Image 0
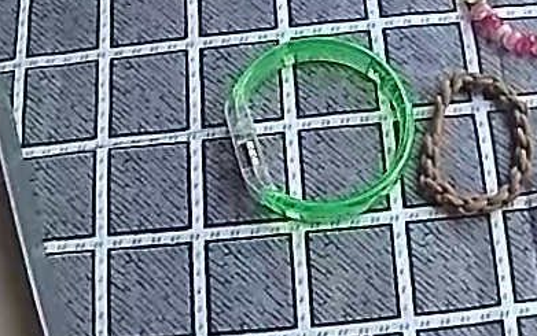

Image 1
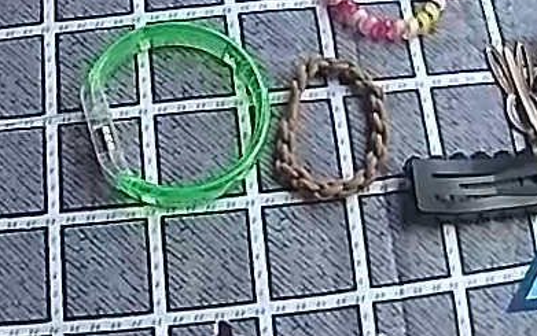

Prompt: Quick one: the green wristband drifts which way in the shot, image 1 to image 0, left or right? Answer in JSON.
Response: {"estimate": "right"}

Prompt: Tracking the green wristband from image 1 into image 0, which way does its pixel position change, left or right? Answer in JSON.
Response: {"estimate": "right"}

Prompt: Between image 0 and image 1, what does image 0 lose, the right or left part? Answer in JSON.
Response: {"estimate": "right"}

